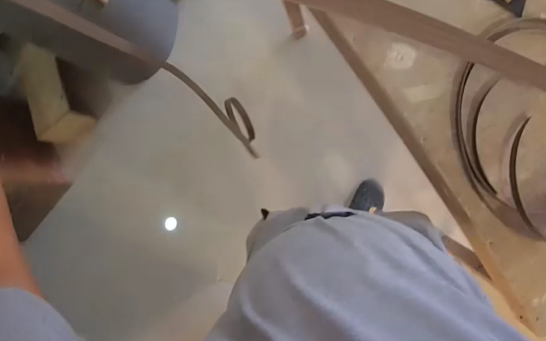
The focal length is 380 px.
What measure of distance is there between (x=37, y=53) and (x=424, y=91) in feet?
4.65

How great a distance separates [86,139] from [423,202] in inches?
53.12

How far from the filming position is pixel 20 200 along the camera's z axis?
146.1 cm

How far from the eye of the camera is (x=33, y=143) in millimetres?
1372

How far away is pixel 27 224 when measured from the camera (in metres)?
1.53

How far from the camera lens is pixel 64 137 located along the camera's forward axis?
1403mm

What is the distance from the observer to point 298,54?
1367 millimetres

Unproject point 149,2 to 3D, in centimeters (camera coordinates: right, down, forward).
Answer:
(-45.2, -57.2, 117.4)

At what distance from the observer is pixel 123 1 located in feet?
3.40

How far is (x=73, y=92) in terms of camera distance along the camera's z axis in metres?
1.34

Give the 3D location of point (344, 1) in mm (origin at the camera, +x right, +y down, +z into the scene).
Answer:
(47, -115, 233)

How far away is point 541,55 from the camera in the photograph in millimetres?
513

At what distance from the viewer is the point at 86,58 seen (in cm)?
128.5

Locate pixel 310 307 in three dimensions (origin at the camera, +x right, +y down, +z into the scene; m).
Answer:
(0.028, 0.113, 0.294)

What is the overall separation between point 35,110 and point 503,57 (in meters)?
1.60
